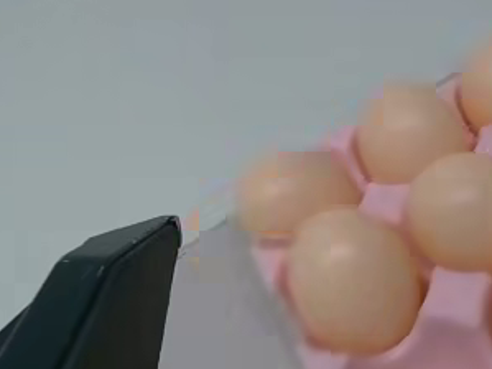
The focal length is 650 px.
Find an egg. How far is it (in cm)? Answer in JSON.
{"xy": [354, 285], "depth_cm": 19.1}
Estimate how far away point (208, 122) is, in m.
0.333
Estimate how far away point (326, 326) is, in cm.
19.1
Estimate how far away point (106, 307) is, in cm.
7.3
